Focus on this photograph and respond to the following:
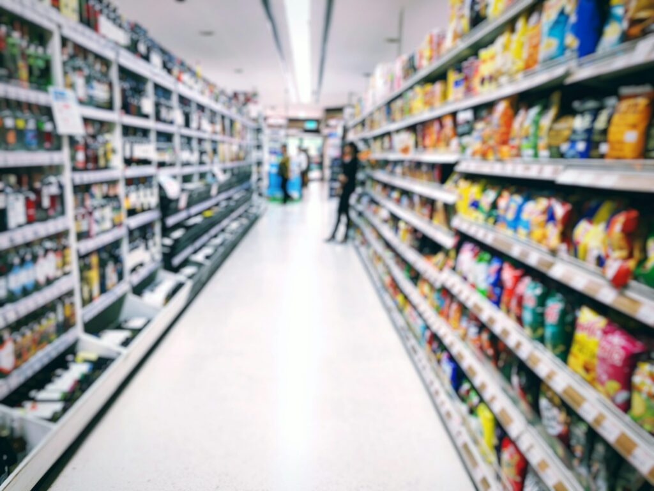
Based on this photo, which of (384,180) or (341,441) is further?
(384,180)

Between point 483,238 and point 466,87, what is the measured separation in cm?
98

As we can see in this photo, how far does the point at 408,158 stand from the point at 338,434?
236 cm

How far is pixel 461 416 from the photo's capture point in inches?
86.7

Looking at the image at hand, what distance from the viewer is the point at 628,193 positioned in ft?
5.13

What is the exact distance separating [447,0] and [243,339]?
5253mm

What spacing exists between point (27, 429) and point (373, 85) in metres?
5.62

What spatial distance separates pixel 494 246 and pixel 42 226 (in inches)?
88.2

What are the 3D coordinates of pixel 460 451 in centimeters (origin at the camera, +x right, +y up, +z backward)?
(66, -102, -211)

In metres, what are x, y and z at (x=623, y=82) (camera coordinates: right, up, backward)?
(1.08, 0.59, -1.55)

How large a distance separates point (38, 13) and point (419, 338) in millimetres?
2938

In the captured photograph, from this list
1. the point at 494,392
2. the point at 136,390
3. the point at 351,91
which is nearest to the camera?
the point at 494,392

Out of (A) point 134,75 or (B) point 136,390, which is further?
(A) point 134,75

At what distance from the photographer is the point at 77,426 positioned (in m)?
2.08

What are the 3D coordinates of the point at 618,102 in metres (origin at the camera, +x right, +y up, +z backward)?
(0.89, 0.44, -1.31)

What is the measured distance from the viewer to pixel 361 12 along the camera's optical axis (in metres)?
6.62

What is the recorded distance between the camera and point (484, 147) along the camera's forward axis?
219 cm

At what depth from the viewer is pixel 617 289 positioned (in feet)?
3.92

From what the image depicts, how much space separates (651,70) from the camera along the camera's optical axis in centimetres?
141

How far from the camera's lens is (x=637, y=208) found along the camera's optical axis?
1.43 m

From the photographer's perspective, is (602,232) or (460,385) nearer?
(602,232)

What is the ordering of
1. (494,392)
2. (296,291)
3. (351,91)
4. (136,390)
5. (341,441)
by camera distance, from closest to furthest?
(494,392), (341,441), (136,390), (296,291), (351,91)

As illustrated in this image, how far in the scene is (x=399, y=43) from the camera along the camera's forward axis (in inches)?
239
